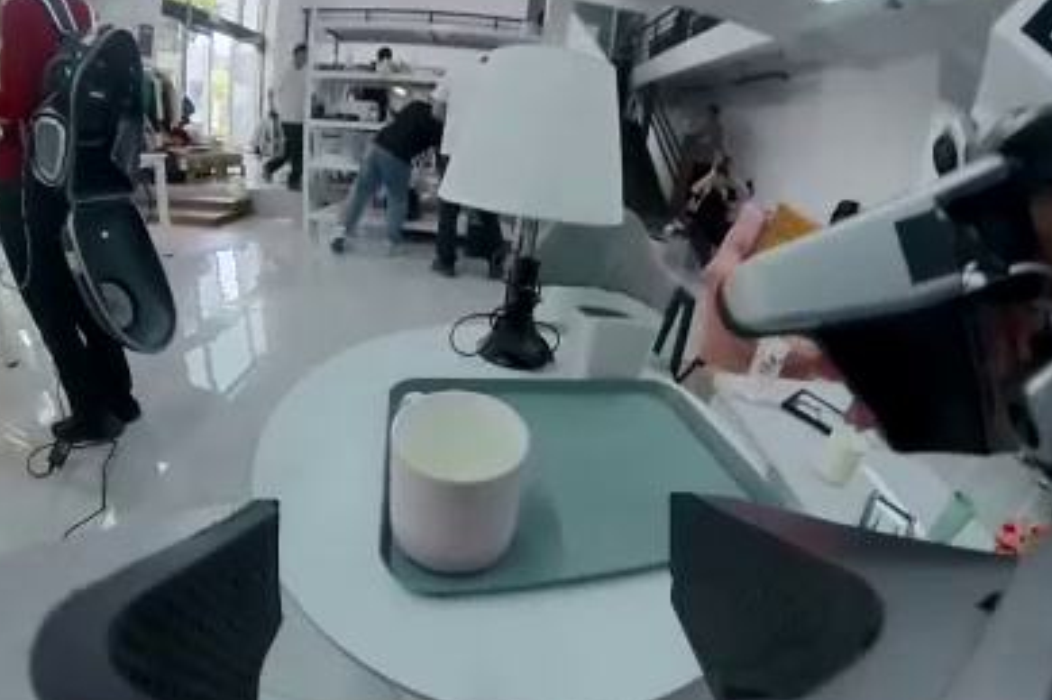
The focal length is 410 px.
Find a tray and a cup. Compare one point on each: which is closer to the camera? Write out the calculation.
Tray: pixel (642, 485), depth ≈ 32.1 cm
Cup: pixel (458, 477), depth ≈ 20.0 cm
Compare the depths: 20.0 < 32.1
Closer: cup
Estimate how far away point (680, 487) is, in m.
0.321
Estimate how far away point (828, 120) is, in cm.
363.9
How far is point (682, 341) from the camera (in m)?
0.988
